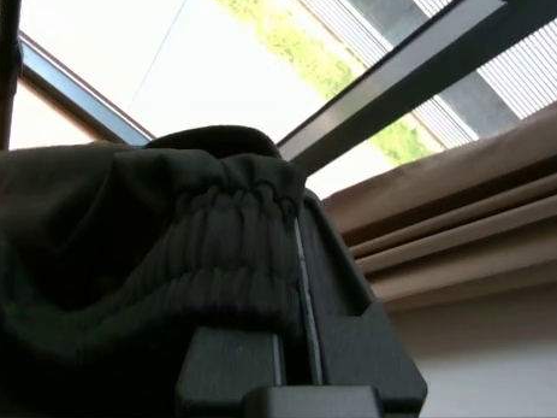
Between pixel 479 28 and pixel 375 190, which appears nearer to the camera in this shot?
pixel 479 28

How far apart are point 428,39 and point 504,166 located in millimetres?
280

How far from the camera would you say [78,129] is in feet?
4.213

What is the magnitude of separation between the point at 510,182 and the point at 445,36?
306 millimetres

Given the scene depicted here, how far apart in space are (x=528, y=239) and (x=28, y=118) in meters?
1.373

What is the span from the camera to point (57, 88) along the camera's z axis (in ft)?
4.154

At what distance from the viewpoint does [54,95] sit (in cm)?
127.4

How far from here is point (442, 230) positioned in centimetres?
88.1

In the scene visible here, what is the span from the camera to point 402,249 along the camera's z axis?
924 mm

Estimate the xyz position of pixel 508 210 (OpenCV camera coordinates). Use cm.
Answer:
(44.3, 0.3, 79.2)

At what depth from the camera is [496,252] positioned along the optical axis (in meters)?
0.833

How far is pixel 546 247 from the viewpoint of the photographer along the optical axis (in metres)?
0.784

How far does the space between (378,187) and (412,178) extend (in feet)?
0.279

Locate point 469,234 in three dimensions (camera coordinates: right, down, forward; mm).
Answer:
(389, 53, 831)

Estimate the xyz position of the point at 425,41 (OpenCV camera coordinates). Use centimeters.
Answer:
(26.1, -30.0, 72.4)

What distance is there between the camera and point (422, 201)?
2.926 feet

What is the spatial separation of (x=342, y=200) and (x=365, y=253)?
146 mm

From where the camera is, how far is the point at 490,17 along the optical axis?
0.645 metres

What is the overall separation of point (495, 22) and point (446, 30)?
0.072 metres

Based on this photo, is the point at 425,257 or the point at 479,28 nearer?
the point at 479,28
